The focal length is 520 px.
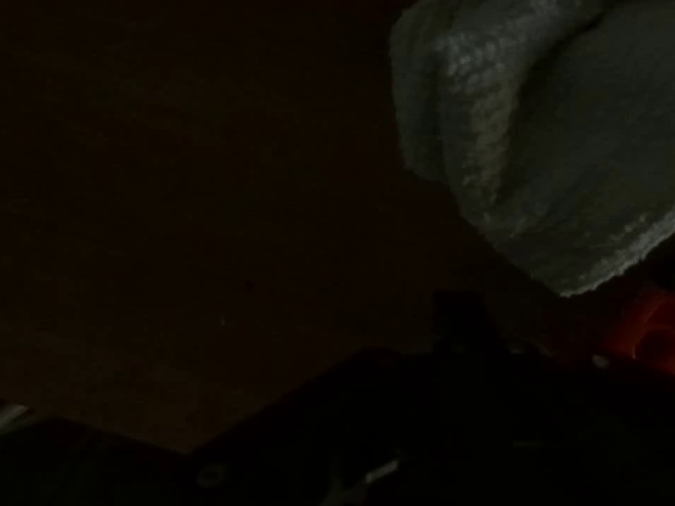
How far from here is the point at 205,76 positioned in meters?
0.30

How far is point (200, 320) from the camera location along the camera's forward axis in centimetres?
34.9

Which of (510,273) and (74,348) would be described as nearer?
(510,273)

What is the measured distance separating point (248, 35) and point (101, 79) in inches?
3.65

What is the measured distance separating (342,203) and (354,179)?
16 mm

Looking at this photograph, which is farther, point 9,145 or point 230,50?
point 9,145

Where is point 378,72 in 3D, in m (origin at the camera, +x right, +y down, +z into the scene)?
(0.023, -0.099, 0.282)

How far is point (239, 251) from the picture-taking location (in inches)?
12.95

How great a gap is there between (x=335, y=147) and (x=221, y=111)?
69 mm

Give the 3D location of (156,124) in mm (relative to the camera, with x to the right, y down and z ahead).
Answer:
(-107, -76, 312)

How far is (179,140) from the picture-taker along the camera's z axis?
31.3 centimetres

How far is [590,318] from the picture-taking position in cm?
30.7

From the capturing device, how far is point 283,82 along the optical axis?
292 millimetres

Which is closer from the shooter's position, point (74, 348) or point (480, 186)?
point (480, 186)

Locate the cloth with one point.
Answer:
[614,141]

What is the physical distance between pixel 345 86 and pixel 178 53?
97mm

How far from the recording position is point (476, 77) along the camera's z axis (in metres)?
0.12

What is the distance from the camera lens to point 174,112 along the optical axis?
0.31 meters
